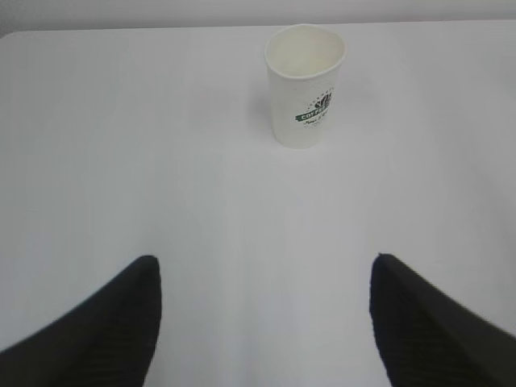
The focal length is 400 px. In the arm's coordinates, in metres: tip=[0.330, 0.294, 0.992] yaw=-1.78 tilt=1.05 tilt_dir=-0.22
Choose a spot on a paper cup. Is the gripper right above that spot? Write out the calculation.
Paper cup: at (305, 52)
Going straight down, the gripper lands: below the picture
Gap right in the picture ≈ 0.051 m
Gap up in the picture ≈ 0.340 m
Picture right, in the arm's axes = (cos(yaw), sin(yaw)) = (cos(-1.78), sin(-1.78)) = (-0.208, -0.978)
Picture up, in the arm's axes = (-sin(yaw), cos(yaw)) = (0.978, -0.208)
Move = gap right * picture right + gap up * picture up = 0.051 * (-0.208, -0.978) + 0.340 * (0.978, -0.208) = (0.322, -0.121) m
Target = tip + move = (0.330, 0.294) + (0.322, -0.121) = (0.652, 0.173) m
Length of the move = sqrt(0.322^2 + (-0.121)^2) = 0.344 m
Lined up (within 0.02 m)? 0.344 >= 0.02, so no
